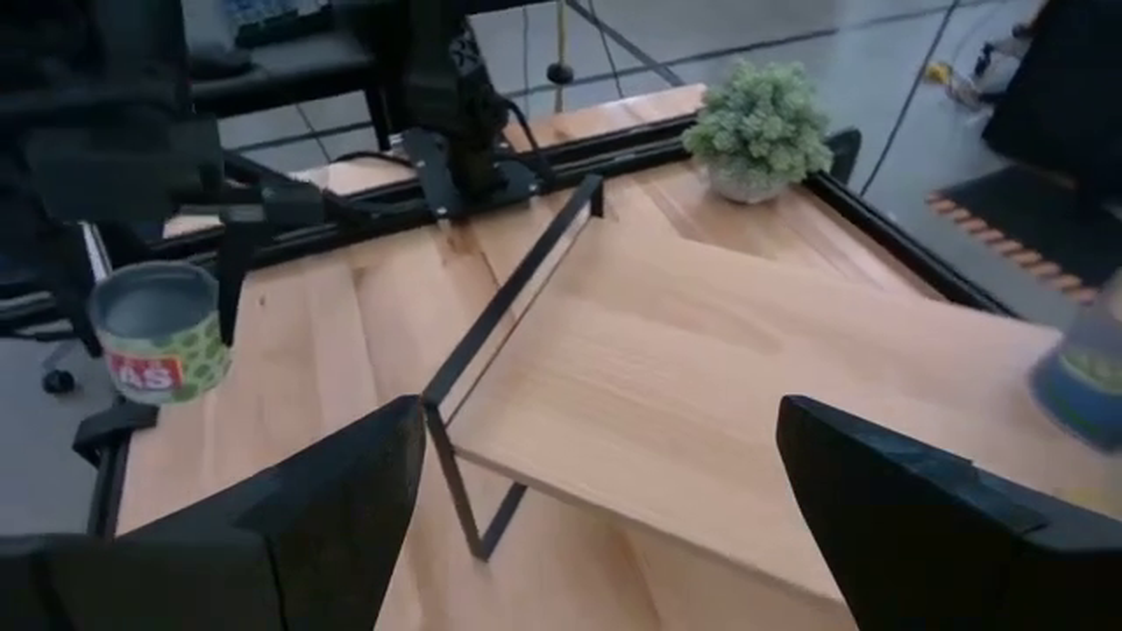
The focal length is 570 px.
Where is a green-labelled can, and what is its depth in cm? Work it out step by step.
Position in the image: (158, 351)
Edges: (147, 263), (172, 403)
Apparent span = √((172 − 147)² + (403 − 263)²) = 142 px
Real span ≈ 8.3 cm
Distance = focal length × real span / apparent span = 570 × 8.3 / 142 = 33.3 cm
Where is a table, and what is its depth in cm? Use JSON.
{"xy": [197, 453], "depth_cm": 45.3}
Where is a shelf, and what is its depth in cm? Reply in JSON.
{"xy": [702, 404], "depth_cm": 29.2}
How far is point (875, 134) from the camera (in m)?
2.48
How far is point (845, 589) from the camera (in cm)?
8.8
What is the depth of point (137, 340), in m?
0.31
